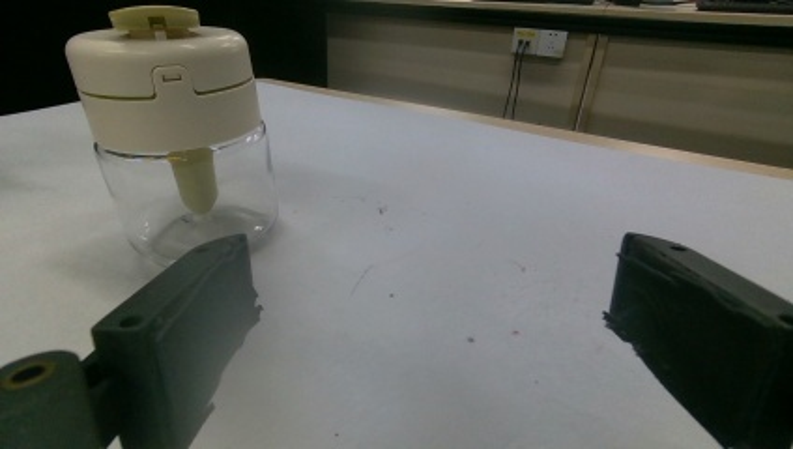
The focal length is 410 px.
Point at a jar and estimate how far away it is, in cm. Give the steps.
Pixel: (176, 141)
Edges: (95, 150), (259, 106)
Span in the image = √((259 - 95)² + (150 - 106)²) = 170 px
Physical span ≈ 8.1 cm
Distance = focal length × physical span / span in the image = 410 × 8.1 / 170 = 19.5 cm
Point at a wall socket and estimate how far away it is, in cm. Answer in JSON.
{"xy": [541, 40], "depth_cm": 136.4}
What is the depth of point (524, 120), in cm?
152.4
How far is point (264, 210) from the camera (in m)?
0.242
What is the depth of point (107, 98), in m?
0.177
